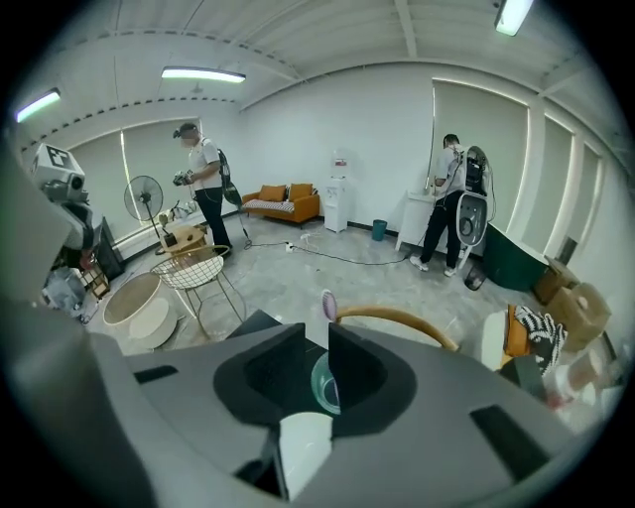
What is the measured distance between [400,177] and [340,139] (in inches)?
43.62

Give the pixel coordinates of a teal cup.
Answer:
(322,382)

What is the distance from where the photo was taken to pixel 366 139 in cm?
186.2

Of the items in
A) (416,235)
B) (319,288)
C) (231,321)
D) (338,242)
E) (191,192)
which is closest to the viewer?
(231,321)

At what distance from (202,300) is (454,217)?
2.626 metres

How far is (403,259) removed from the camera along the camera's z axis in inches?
69.36

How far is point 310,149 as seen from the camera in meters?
2.380

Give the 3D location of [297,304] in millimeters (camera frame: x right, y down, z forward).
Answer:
(-171, 453, 1261)

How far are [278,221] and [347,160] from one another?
1.769 m

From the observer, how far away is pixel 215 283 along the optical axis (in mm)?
1463

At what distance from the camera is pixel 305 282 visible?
1.496 meters

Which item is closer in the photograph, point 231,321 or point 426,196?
point 231,321

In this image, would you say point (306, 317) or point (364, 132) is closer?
point (306, 317)

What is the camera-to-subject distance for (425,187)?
175.3 centimetres

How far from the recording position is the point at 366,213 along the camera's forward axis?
2.419 meters

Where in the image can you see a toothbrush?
(327, 303)

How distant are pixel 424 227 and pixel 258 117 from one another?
153.06 inches

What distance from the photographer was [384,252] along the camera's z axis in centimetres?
191.3

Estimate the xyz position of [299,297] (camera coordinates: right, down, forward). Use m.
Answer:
(-0.161, 0.410, 1.329)
